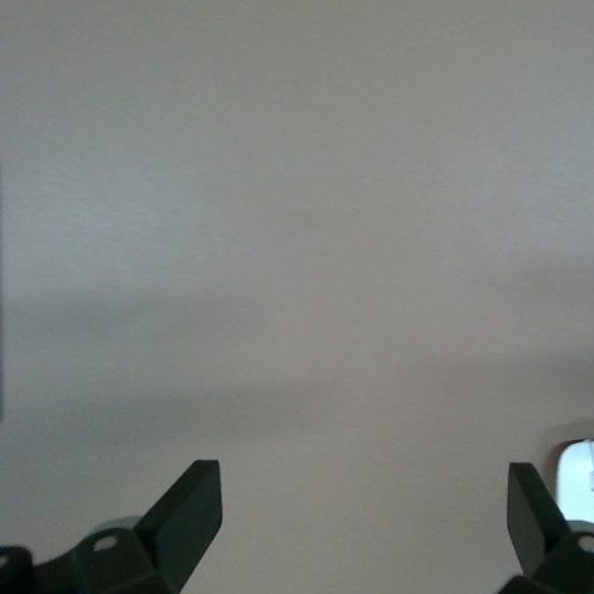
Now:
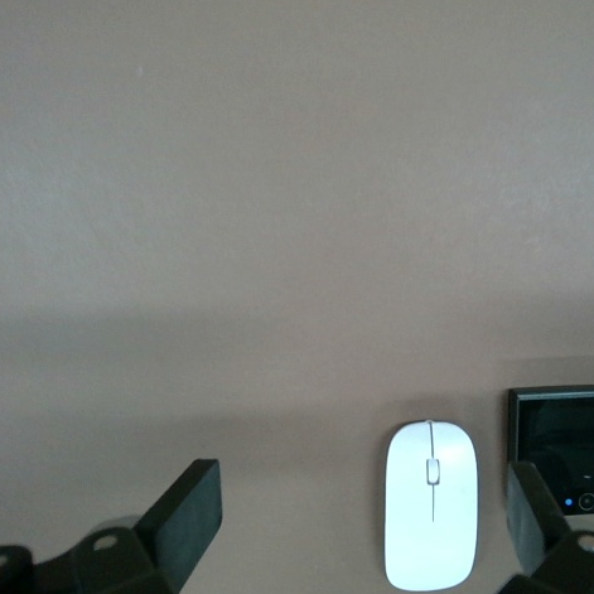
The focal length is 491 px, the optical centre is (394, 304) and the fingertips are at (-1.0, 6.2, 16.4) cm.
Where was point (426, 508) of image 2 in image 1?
[591, 509]
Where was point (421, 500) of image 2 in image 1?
[587, 502]
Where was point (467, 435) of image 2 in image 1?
out of view
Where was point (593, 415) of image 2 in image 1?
out of view
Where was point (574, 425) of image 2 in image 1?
out of view
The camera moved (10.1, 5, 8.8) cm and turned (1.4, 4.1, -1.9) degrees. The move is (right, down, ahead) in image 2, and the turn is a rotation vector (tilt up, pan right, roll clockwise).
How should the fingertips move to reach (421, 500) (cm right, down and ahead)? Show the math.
In image 1: (587, 502)
Lens distortion: small
Without the rotation = (587, 502) rotated by (-1.4, -4.1, 1.9) degrees = (543, 517)
Shift in x = 543 - 421 = 122 px
Pixels from centre = 543 - 394 = 149 px
Depth = (focal length * move right - pixels from centre * move ahead) / shift = (491 * 10.1 - 149 * 8.8) / 122 = (4959.1 - 1311.2) / 122 = 3647.9 / 122 = 29.9 cm
Right of the camera = (x - centre x) * depth / focal length = (421 - 394) * 29.9 / 491 = 1.6 cm
Down from the camera = (y - centre y) * depth / focal length = (500 - 304) * 29.9 / 491 = 11.9 cm
Offset = (right, down, depth) - fingertips = (1.6, 11.9, 29.9) - (-1.0, 6.2, 16.4) = (2.6, 5.7, 13.5) cm
If I closed now, would that point be between the fingertips? no
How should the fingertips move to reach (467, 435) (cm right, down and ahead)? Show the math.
In image 1: out of view, so can't triangulate
Estimated depth: about 30.0 cm
Right of the camera = (x - centre x) * depth / focal length = (467 - 394) * 30.0 / 491 = 4.5 cm
Down from the camera = (y - centre y) * depth / focal length = (435 - 304) * 30.0 / 491 = 8.0 cm
Offset = (right, down, depth) - fingertips = (4.5, 8.0, 30.0) - (-1.0, 6.2, 16.4) = (5.5, 1.8, 13.6) cm
If I closed now, would that point be between the fingertips? no
